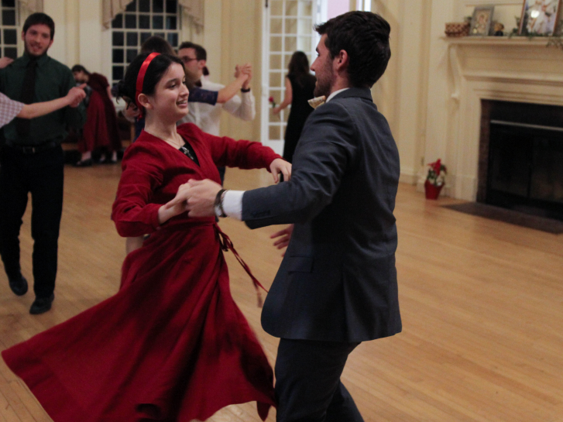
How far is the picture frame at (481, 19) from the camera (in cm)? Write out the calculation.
Opposite edges: (483, 5), (479, 36)
Actual span ~ 30.4 cm
Apparent span = sqrt((483 - 479)**2 + (36 - 5)**2) = 31 px
Focal length ~ 720 px
Distance from the camera = focal length * actual span / apparent span = 720 * 30.4 / 31 = 706.1 cm
